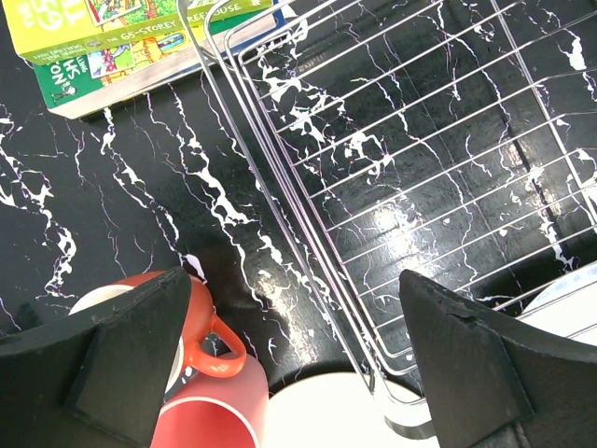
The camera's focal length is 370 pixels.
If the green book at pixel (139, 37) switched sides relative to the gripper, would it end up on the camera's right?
yes
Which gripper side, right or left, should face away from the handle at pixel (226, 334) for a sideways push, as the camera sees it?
right
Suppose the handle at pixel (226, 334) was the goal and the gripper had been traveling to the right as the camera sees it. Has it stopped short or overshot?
overshot
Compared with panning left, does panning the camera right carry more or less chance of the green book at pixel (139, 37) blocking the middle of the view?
less
